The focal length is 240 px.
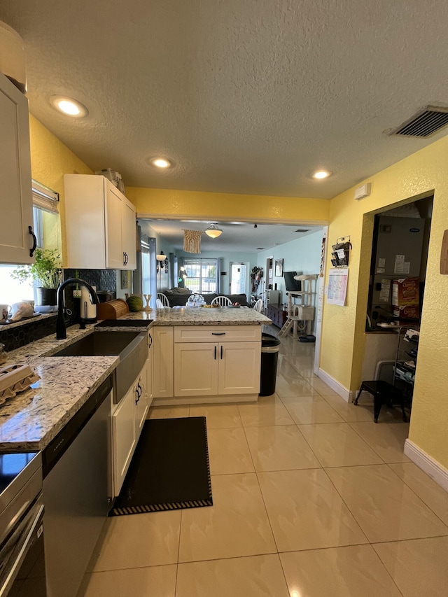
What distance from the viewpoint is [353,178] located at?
248 cm

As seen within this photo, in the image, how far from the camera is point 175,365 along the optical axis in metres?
2.54

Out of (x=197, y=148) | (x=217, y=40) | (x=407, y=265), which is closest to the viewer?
(x=217, y=40)

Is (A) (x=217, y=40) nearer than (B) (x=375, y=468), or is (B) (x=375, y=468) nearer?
(A) (x=217, y=40)

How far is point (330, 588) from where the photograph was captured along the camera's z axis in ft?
3.66

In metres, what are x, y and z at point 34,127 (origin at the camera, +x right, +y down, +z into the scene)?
(-1.24, -1.12, 1.60)

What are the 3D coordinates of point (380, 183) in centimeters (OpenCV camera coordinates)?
(148, -109, 231)

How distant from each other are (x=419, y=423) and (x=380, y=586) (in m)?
1.13

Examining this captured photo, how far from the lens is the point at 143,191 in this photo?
288 cm

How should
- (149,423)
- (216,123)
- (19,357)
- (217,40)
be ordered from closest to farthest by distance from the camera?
(217,40) → (19,357) → (216,123) → (149,423)

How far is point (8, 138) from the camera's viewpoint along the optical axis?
3.38 feet

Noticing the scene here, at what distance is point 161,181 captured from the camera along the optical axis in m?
2.68

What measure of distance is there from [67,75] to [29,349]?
1.50 metres

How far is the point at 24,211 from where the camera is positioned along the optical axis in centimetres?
113

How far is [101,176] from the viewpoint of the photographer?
1.98 metres

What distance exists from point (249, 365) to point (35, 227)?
2.23m

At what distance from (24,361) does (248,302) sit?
8251 mm

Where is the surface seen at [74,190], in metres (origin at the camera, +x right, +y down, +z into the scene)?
(-1.21, -0.88, 1.99)

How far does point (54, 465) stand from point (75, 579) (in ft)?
1.86

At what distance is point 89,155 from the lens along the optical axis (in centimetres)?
214

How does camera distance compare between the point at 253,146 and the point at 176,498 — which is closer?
the point at 176,498

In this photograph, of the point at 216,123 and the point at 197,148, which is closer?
the point at 216,123

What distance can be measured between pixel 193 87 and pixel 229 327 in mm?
1906
